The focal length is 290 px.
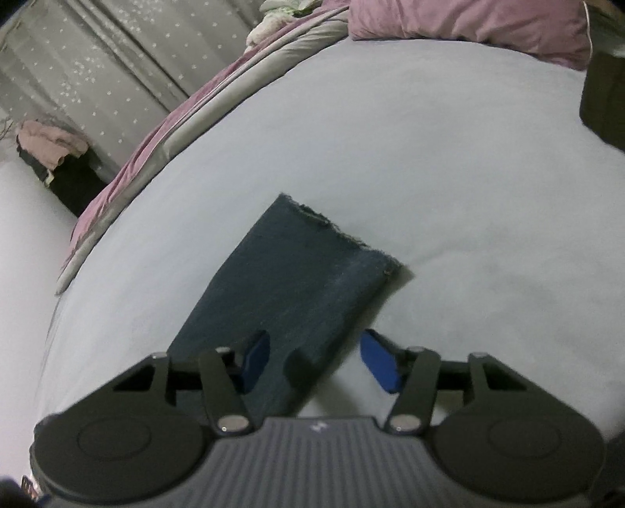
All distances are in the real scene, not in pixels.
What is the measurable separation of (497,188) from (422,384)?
0.159 m

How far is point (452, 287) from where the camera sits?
151 millimetres

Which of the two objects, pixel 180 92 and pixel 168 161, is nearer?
pixel 168 161

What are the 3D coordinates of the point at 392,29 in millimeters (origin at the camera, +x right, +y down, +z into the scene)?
(149, -480, 418)

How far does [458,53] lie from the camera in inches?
11.35

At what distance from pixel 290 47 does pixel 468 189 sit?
0.780m

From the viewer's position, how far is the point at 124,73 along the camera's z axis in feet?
4.750

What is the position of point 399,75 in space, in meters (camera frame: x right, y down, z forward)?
(0.114, -0.271, 0.329)

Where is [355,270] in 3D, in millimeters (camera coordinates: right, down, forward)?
(22, 1, 168)

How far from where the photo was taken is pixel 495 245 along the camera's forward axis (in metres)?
0.149

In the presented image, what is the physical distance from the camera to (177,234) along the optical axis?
409 mm

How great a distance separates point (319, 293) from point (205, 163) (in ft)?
1.620

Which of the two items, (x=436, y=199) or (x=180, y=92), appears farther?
(x=180, y=92)

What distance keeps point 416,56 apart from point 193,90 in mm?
2058

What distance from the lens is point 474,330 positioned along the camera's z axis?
5.22 inches

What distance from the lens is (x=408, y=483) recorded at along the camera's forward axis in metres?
0.039

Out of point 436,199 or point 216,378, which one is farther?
point 436,199

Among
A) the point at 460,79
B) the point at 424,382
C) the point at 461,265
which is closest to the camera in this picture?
the point at 424,382

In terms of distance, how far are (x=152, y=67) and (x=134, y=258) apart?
79.25 inches

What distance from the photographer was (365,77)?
38.2 cm

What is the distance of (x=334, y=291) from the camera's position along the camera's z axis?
0.168 metres

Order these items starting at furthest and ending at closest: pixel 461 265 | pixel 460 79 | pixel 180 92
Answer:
pixel 180 92
pixel 460 79
pixel 461 265

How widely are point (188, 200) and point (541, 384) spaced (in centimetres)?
53.0
